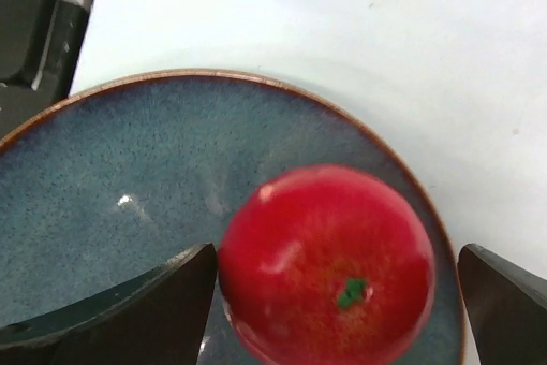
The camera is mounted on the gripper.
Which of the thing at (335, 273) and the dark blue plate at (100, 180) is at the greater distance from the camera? The dark blue plate
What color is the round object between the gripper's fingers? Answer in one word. Red
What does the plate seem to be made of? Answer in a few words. Glazed ceramic
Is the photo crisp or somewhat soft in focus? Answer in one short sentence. The photo is somewhat soft and slightly blurry.
